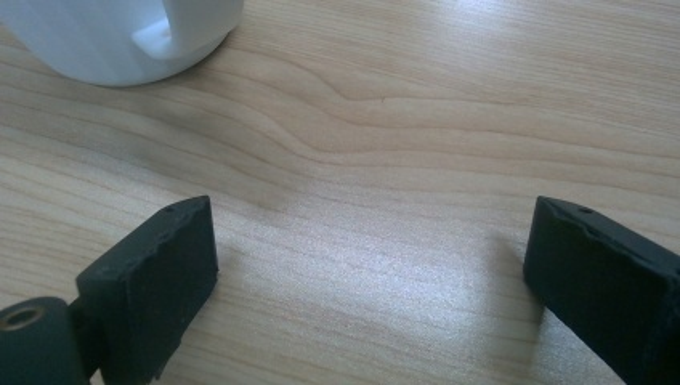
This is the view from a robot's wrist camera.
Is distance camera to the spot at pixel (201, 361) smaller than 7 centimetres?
no
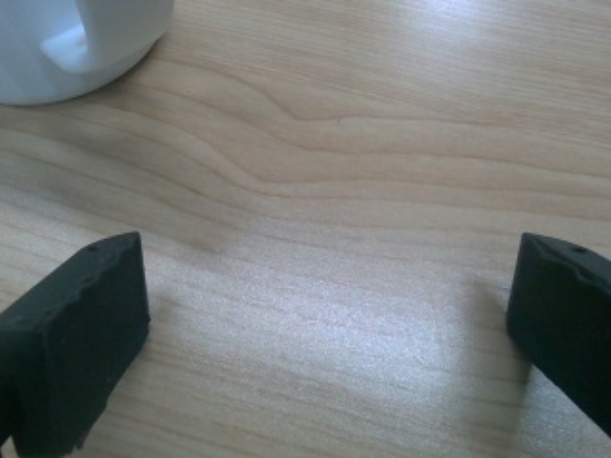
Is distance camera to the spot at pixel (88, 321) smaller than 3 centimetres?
no
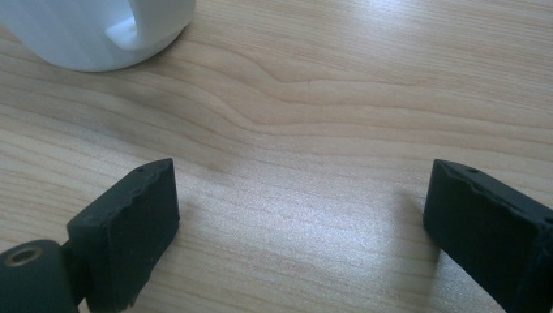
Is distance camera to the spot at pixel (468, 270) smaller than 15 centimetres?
yes
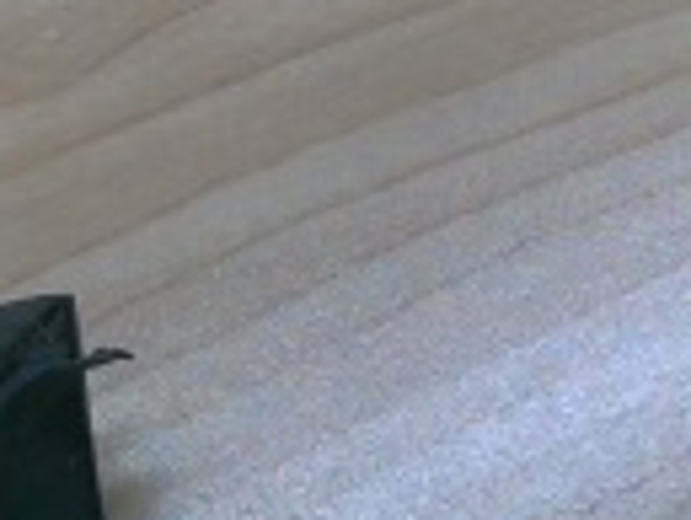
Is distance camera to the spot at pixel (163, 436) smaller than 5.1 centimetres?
no
